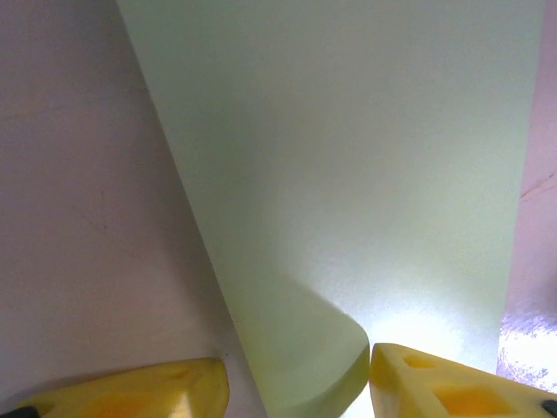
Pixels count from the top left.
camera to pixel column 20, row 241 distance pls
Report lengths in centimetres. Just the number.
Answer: 6.1
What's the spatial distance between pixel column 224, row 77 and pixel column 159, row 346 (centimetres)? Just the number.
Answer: 5.5
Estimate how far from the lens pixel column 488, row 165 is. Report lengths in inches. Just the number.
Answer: 4.1
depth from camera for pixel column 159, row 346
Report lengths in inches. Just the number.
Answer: 3.1
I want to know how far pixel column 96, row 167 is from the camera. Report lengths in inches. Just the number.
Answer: 2.4
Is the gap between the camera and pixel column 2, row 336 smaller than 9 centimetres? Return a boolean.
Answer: True
